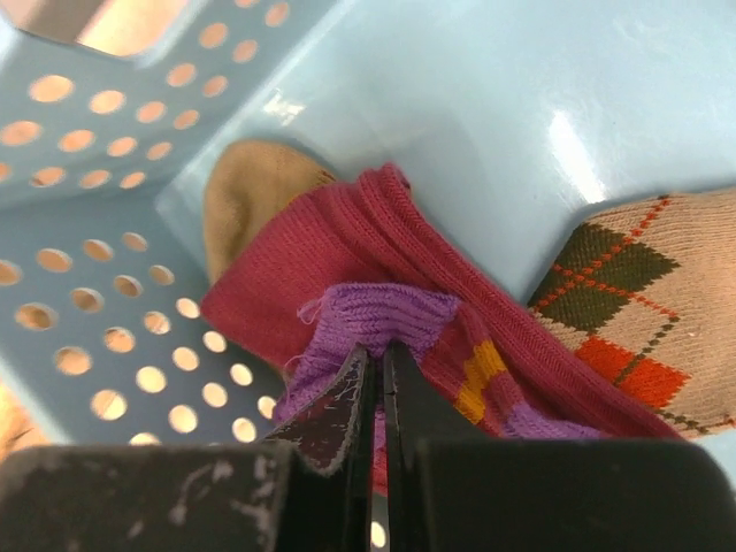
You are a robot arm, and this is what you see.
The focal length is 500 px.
The spot at pixel (122, 430) and the blue basket located at (84, 230): which is further from the camera?
a. the blue basket located at (84, 230)
b. the spot at pixel (122, 430)

a.

The spot at pixel (436, 415) and the maroon-purple sock located at (347, 246): which is further from the camera?
a. the spot at pixel (436, 415)
b. the maroon-purple sock located at (347, 246)

b.

Estimate the camera's range to the tan argyle sock located at (692, 312).
a. 14.0 centimeters
b. 45.9 centimeters
c. 25.3 centimeters
d. 83.0 centimeters

a.

Camera distance of the spot at pixel (514, 392)?
a. 137.1 centimeters
b. 29.0 centimeters
c. 13.4 centimeters
d. 63.1 centimeters

c.

What depth would a depth sensor at the camera report for the spot at pixel (538, 81)?
a. 4.1 centimeters
b. 7.8 centimeters
c. 15.0 centimeters
d. 28.9 centimeters

c.

How far off is the spot at pixel (514, 392) from the tan argyle sock located at (692, 312)?
a. 11.0 centimeters
b. 6.0 centimeters
c. 3.3 centimeters

b.

11 centimeters — is the spot at pixel (422, 29) closer than that to the camera?
a. No
b. Yes

a.

